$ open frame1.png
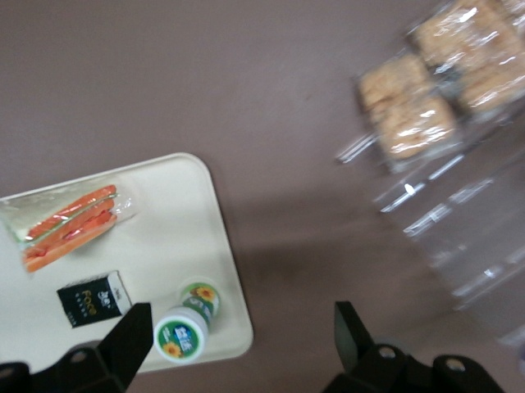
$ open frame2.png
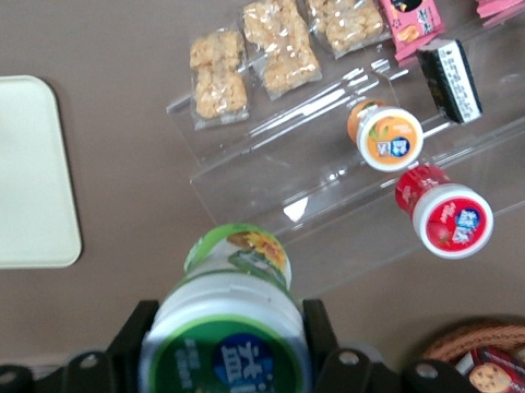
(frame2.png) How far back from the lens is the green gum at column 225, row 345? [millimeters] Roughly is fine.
127 millimetres.
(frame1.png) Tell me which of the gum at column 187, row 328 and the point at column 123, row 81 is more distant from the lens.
The point at column 123, row 81.
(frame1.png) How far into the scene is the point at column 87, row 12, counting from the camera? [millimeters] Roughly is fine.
357 millimetres.
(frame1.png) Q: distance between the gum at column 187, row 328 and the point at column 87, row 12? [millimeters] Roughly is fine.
366 millimetres.
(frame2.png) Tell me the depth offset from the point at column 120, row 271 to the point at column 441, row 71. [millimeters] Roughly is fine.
-243 millimetres.
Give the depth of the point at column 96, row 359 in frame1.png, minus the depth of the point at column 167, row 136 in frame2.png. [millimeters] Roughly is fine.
-445 millimetres.
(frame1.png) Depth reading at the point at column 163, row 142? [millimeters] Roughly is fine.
374 millimetres.
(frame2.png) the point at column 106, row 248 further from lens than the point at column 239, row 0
Yes.
